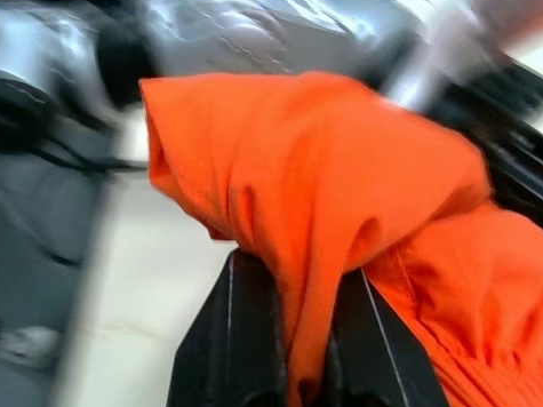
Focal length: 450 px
The spot at column 485, row 209 is farther from the camera than the fabric @ column 343, row 200 by 3.6 cm.
Along the camera's viewing axis, the spot at column 511, row 229 is 10.8 cm out.
The distance between the lens and the spot at column 44, row 142 is 27.0 cm.
The distance from the camera to the spot at column 74, row 65 is 25.4 cm.
Of the spot at column 426, row 287 and the spot at column 100, row 342, nearest the camera position is the spot at column 426, row 287.
The spot at column 119, row 338 lies at roughly 26.4 cm from the camera.
